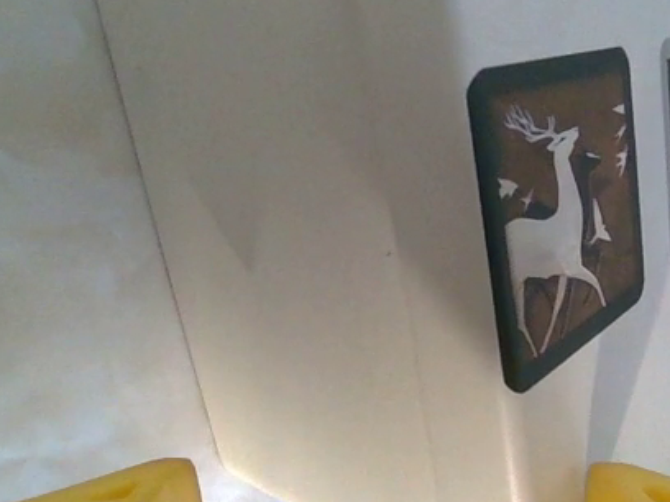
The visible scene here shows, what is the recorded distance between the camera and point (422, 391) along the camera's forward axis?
0.271 ft

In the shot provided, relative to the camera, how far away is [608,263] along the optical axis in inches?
3.45

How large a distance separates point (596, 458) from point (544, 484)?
1.5 centimetres

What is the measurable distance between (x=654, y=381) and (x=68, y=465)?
4.25 inches

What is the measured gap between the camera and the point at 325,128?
8.2cm

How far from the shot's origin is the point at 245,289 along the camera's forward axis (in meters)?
0.11

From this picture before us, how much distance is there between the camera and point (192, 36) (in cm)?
9.8

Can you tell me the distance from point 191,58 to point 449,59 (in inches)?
1.95

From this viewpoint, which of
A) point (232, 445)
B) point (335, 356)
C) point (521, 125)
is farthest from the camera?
point (232, 445)

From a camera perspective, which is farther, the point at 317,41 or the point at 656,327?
the point at 656,327

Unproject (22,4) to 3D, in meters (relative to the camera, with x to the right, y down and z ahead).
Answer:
(-0.055, -0.044, 0.119)

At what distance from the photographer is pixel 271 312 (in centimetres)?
10.6

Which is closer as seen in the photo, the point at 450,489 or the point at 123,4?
the point at 450,489

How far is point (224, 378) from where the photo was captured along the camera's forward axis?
130 millimetres

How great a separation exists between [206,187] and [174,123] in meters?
0.01

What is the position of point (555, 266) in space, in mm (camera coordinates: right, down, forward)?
(27, 2, 78)

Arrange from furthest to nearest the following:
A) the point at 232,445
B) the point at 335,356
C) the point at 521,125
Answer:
the point at 232,445, the point at 335,356, the point at 521,125

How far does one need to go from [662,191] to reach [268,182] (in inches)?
2.44

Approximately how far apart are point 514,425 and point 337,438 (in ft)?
0.12

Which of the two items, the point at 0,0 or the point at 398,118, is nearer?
the point at 398,118

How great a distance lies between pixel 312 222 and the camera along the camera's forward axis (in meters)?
0.09

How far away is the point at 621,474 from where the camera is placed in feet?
0.27

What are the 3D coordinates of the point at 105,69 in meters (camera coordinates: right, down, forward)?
(-0.044, -0.035, 0.129)
